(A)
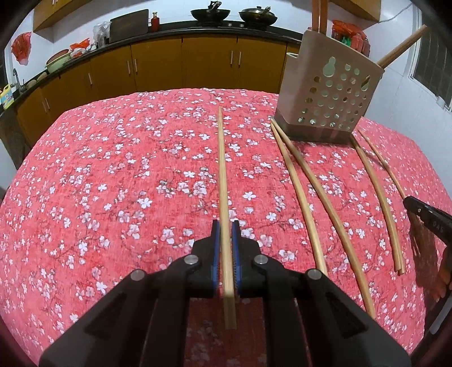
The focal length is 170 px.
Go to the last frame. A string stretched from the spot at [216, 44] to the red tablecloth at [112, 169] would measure 120 cm.
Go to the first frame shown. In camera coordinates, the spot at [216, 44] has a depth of 90 cm.
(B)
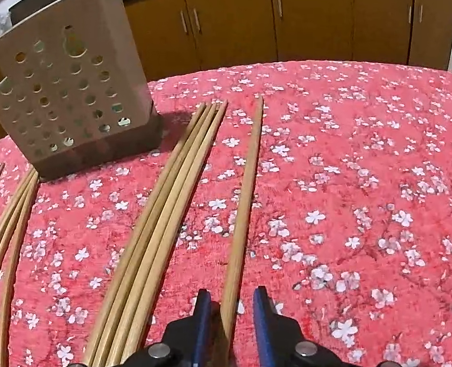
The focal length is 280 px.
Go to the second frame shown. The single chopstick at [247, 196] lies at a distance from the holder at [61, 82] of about 16 cm.
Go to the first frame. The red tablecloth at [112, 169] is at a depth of 16 cm.
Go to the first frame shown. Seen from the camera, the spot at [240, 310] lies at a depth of 9 cm.
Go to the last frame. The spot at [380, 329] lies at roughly 10 cm from the camera.
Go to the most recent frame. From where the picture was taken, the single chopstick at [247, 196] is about 17 cm away.
